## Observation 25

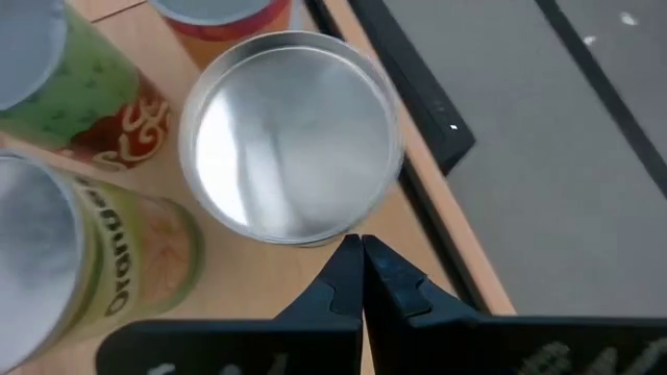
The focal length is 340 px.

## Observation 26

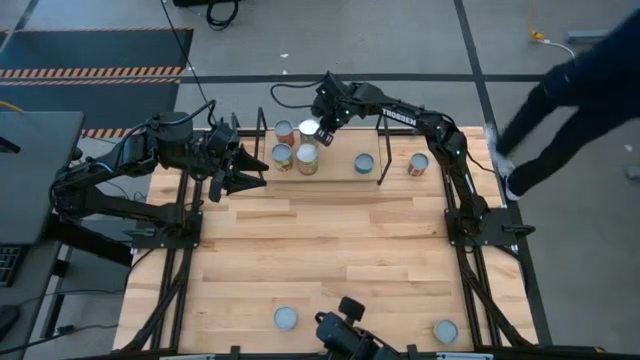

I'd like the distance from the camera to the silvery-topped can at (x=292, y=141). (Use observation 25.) about 111 mm
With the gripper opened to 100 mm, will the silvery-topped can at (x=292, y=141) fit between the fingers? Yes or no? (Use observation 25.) yes
